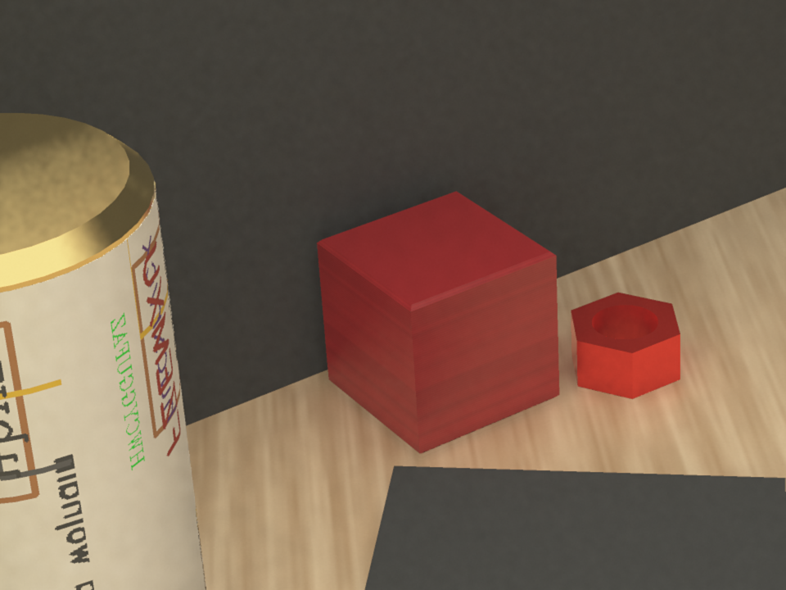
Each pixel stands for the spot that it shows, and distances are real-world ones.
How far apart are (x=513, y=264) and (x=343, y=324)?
0.155 feet

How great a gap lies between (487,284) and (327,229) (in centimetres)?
5.0

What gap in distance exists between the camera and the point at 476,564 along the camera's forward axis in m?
0.492

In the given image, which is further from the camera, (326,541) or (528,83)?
(528,83)

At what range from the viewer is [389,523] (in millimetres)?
507

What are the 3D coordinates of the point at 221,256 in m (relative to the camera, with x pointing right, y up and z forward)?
(-0.041, 0.009, 0.537)

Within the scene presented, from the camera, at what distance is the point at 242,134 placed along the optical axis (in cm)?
52.6

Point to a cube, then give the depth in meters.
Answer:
(440, 319), 0.519 meters

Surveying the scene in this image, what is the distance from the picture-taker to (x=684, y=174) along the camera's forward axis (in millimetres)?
615

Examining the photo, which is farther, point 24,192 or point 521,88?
point 521,88

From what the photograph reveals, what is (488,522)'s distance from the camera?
1.657 ft

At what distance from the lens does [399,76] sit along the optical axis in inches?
21.46

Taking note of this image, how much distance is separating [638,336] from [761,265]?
5.5cm

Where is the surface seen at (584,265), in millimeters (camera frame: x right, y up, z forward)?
(52, 8, 607)

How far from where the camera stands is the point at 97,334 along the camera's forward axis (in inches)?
15.41

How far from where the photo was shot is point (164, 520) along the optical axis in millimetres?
422

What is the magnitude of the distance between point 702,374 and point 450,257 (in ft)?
0.245
